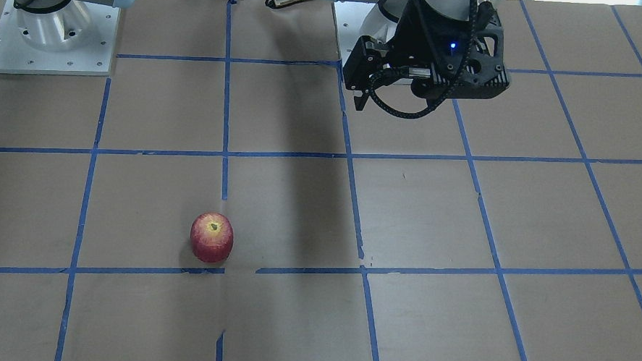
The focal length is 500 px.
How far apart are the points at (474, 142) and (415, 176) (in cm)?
15.4
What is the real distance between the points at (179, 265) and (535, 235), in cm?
63.9
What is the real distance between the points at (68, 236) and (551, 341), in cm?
82.6
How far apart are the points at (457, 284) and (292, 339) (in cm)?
30.2
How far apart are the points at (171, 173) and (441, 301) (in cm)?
52.9
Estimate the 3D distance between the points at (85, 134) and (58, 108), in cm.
8.5
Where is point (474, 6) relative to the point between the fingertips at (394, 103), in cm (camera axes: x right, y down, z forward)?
2.1, -4.9, -18.5
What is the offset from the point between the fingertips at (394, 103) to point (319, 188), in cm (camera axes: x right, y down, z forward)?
-5.5, 9.9, 32.5
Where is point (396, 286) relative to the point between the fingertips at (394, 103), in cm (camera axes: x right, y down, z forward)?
6.7, 26.6, 24.1
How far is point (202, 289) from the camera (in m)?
0.837
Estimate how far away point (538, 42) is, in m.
1.164
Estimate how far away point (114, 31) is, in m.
1.111
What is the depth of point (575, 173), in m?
0.988
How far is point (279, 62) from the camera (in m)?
1.096
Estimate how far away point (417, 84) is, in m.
0.448
